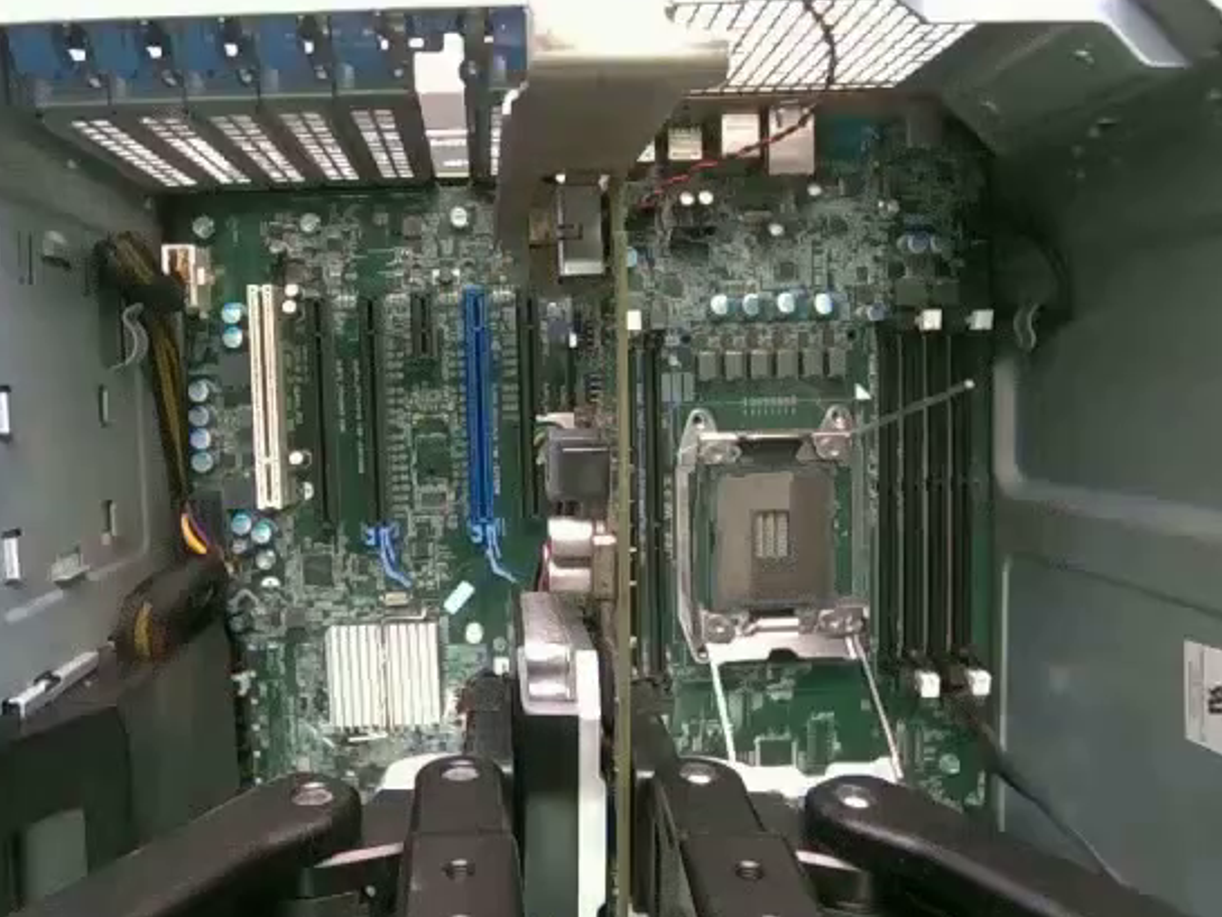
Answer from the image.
Input: gripper aperture needed for the square CPU socket? Answer in centimetres. Reply in plain English.
Output: It measures about 4.9 cm.
Input: Work out how far the motherboard seen at column 384, row 377 is from the camera's viewpoint. Answer in centimetres. Reply in plain English.
Output: Close to 35.7 cm.
Input: I'd like the distance from the camera to the square CPU socket. Answer in centimetres. Reply in plain English.
Output: It's roughly 36.1 cm from the lens.
